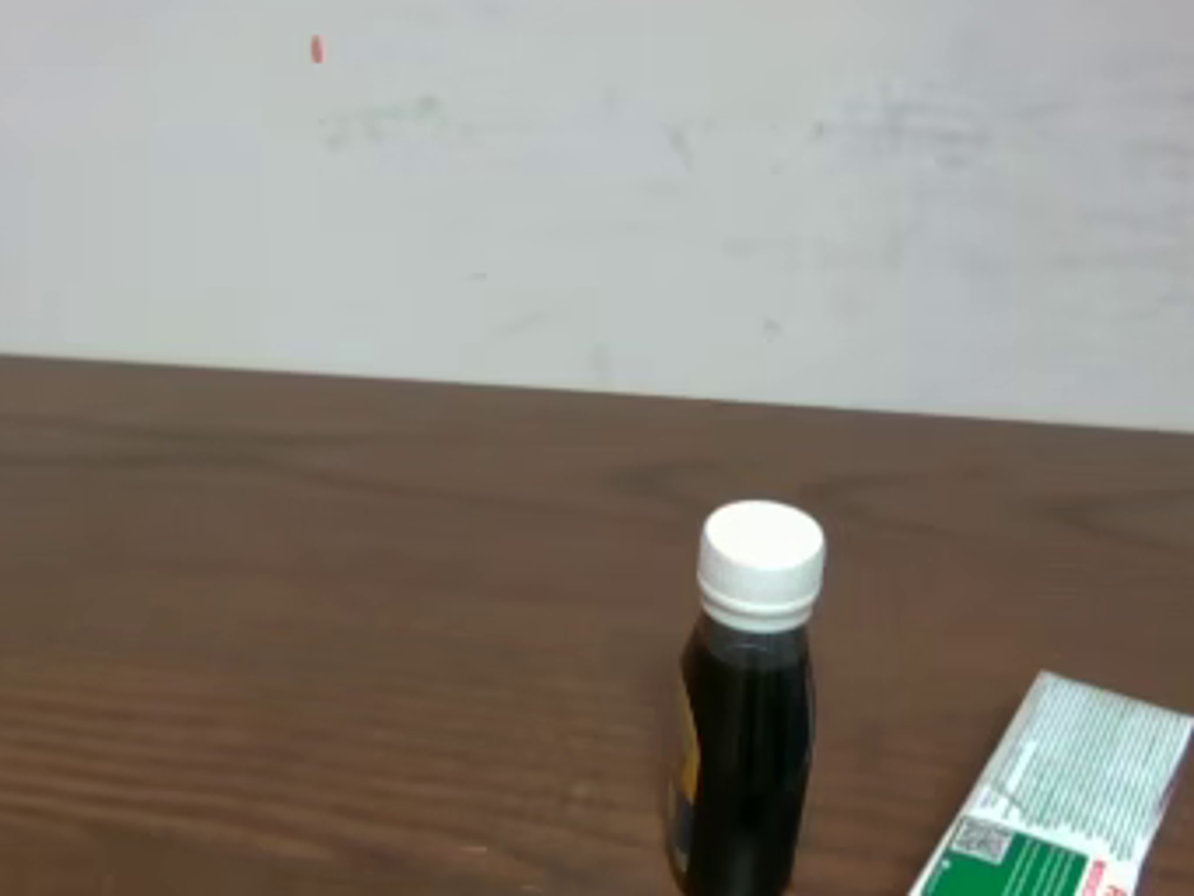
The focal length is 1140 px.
<question>how wide would u say the white cap near column 758, row 540 is
[inches]</question>
<answer>about 1.1 inches</answer>
<question>How far away does the white cap near column 758, row 540 sit from the point where this was shot? [inches]</question>
<answer>about 10.5 inches</answer>
